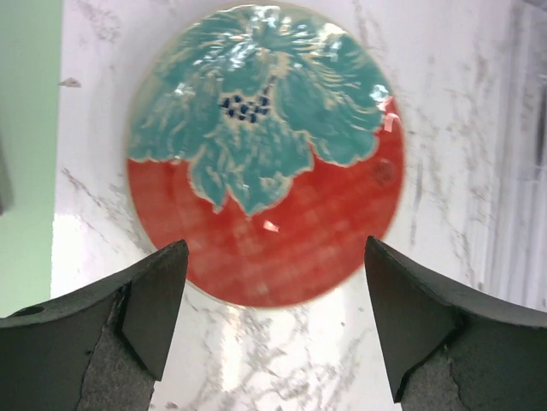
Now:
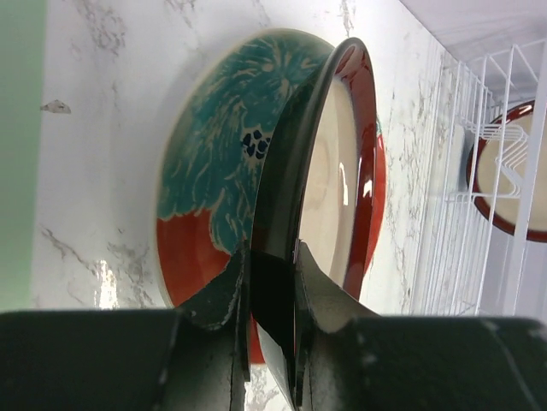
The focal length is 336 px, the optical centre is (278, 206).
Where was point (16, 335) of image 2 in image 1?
on the gripper
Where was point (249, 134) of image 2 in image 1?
[228, 98]
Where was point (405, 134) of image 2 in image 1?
[456, 101]
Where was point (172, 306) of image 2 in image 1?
[145, 233]
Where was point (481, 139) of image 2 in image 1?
out of view
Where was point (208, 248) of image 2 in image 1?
[188, 194]
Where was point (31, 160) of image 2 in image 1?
[53, 119]
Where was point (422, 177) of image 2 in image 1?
[492, 152]
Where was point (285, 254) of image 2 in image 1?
moved
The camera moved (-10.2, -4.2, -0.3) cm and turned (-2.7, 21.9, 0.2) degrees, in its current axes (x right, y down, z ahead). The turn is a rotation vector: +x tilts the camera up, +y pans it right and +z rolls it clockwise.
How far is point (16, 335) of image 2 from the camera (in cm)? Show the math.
In image 1: it moves with the camera, so can't triangulate
Depth: about 3.3 cm
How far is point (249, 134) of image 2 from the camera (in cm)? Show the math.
In image 1: (228, 98)
Lens distortion: small
Corrected for the turn = (228, 98) rotated by (2.7, -21.9, -0.2) degrees = (78, 63)
Disparity in x = 78 - 249 = -171 px
Pixels from centre = 78 - 278 = -200 px
Depth = (focal length * move right - pixels from centre * move ahead) / disparity = (336 * (-10.2) - (-200) * (-0.3)) / (-171) = (-3427.2 - 60) / (-171) = -3487.2 / (-171) = 20.4 cm
